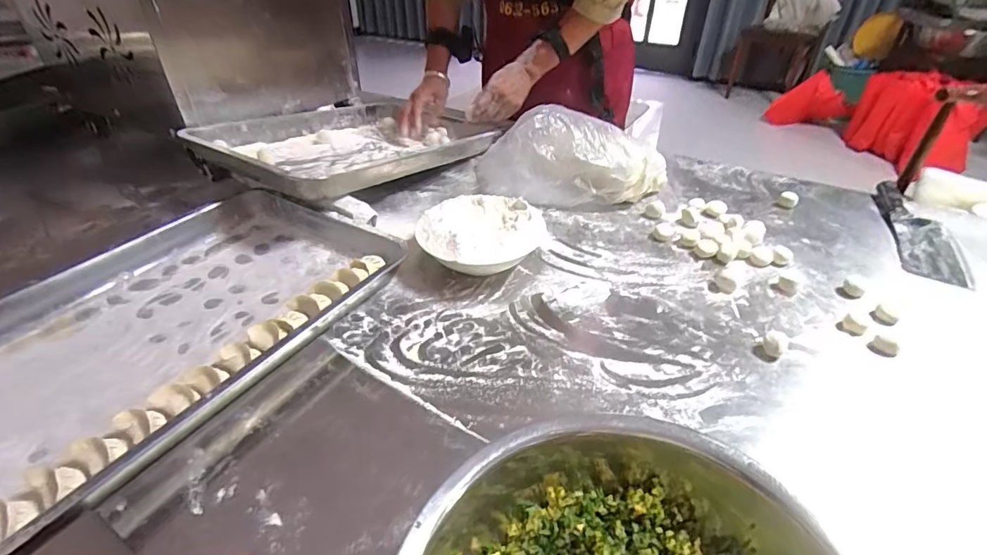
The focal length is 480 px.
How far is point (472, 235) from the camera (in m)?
0.63
